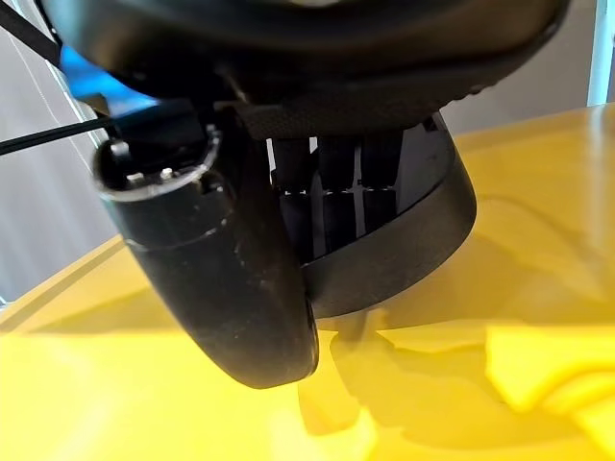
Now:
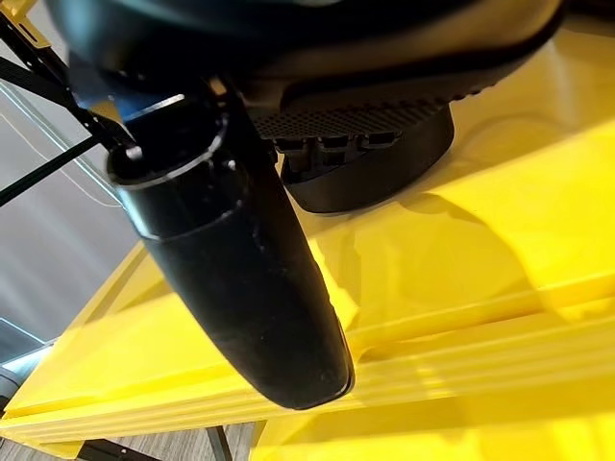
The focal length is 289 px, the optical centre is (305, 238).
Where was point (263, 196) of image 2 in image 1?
on the gripper
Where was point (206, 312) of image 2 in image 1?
on the gripper
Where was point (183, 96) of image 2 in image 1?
moved
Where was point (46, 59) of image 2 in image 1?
hidden
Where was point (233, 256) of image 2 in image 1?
on the gripper
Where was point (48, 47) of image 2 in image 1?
hidden
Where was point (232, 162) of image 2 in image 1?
on the gripper
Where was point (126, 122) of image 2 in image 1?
on the gripper
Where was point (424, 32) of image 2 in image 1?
on the gripper
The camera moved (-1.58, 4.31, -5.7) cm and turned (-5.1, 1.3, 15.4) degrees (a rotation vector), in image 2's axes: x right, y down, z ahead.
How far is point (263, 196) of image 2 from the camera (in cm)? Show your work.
In image 1: it moves with the camera, so can't triangulate
Depth ~ 6.1 cm
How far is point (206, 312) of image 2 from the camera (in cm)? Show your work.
In image 1: it moves with the camera, so can't triangulate
Depth ~ 6.8 cm
